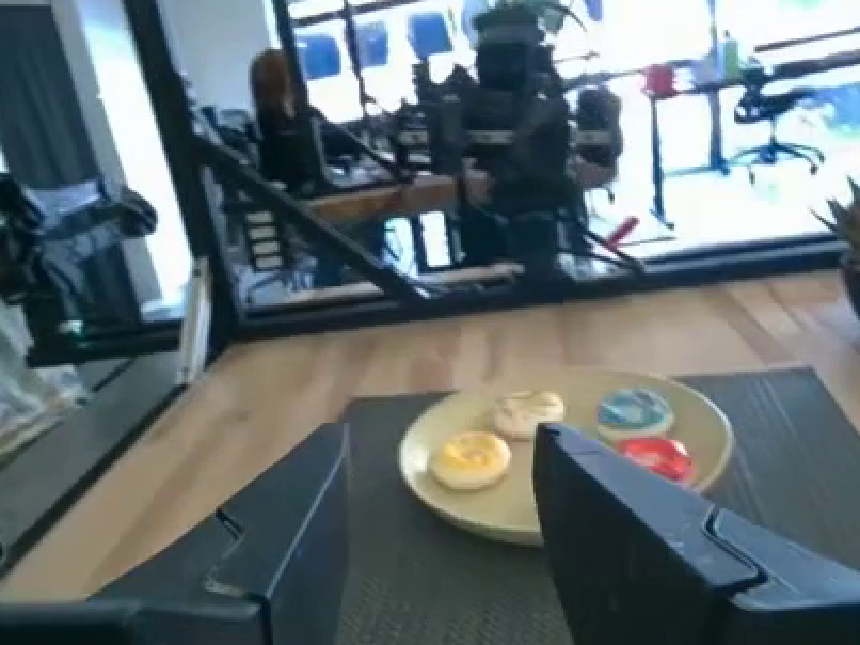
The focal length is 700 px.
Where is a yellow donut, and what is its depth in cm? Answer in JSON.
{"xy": [470, 460], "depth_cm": 44.1}
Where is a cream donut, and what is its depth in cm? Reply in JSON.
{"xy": [517, 411], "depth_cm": 48.5}
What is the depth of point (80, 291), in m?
0.88
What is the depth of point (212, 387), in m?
0.69
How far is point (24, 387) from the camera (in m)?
2.83
